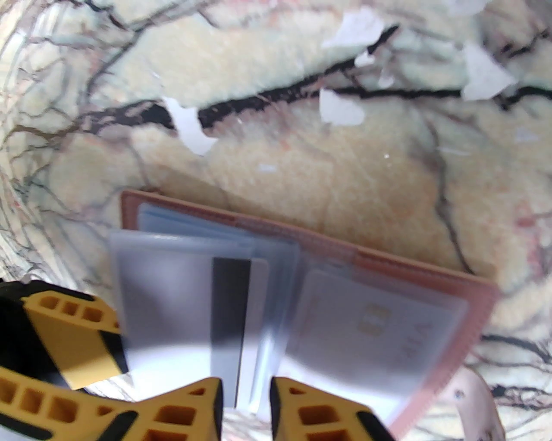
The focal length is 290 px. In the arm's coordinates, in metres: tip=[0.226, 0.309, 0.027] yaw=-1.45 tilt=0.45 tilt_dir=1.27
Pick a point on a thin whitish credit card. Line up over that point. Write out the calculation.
Thin whitish credit card: at (230, 302)
Going straight down, the gripper lands at: (272, 339)
Error right in the picture ≈ -0.014 m
Error up in the picture ≈ 0.017 m
Picture right, in the arm's axes = (cos(yaw), sin(yaw)) = (cos(-1.45), sin(-1.45)) = (0.121, -0.993)
Picture up, in the arm's axes = (-sin(yaw), cos(yaw)) = (0.993, 0.121)
Move = error right * picture right + error up * picture up = -0.014 * (0.121, -0.993) + 0.017 * (0.993, 0.121) = (0.015, 0.016) m
Target = tip + move = (0.226, 0.309) + (0.015, 0.016) = (0.241, 0.325) m
Distance to move = sqrt(0.015^2 + 0.016^2) = 0.022 m
Lined up to begin with (within 0.02 m)? 0.022 >= 0.02, so no
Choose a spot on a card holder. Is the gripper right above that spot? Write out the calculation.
Card holder: at (388, 261)
Going straight down, the gripper lands at: (272, 339)
Error right in the picture ≈ 0.037 m
Error up in the picture ≈ 0.037 m
Picture right, in the arm's axes = (cos(yaw), sin(yaw)) = (cos(-1.45), sin(-1.45)) = (0.121, -0.993)
Picture up, in the arm's axes = (-sin(yaw), cos(yaw)) = (0.993, 0.121)
Move = error right * picture right + error up * picture up = 0.037 * (0.121, -0.993) + 0.037 * (0.993, 0.121) = (0.041, -0.032) m
Target = tip + move = (0.226, 0.309) + (0.041, -0.032) = (0.267, 0.277) m
Distance to move = sqrt(0.041^2 + (-0.032)^2) = 0.052 m
Lined up (within 0.02 m)? 0.052 >= 0.02, so no
